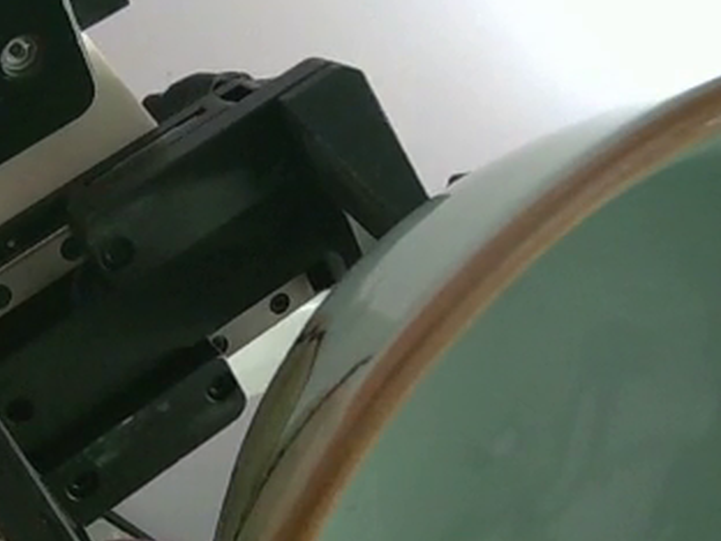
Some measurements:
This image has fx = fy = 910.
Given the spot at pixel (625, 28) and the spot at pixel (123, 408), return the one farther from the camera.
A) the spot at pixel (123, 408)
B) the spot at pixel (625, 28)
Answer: B
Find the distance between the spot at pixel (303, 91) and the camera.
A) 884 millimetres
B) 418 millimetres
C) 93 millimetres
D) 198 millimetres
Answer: D
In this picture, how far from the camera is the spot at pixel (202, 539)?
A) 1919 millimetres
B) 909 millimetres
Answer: B
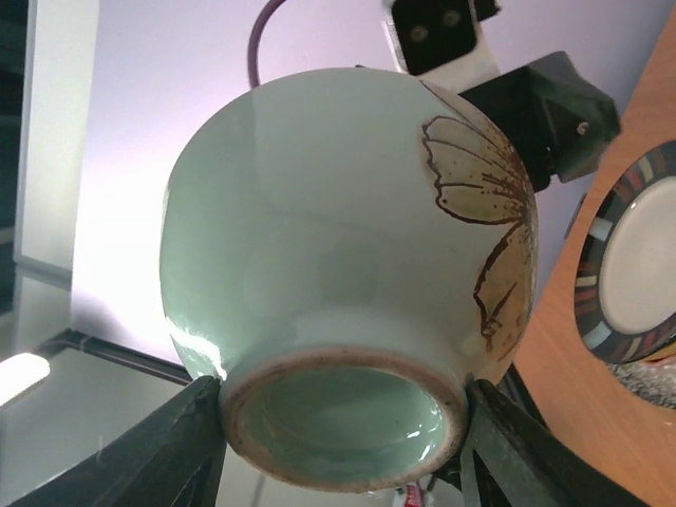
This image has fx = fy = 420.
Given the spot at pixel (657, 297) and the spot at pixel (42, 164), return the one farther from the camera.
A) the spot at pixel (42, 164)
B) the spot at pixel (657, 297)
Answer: A
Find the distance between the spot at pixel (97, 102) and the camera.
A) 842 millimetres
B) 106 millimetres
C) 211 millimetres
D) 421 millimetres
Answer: A
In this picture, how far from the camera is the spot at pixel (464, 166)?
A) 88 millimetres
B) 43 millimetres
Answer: A
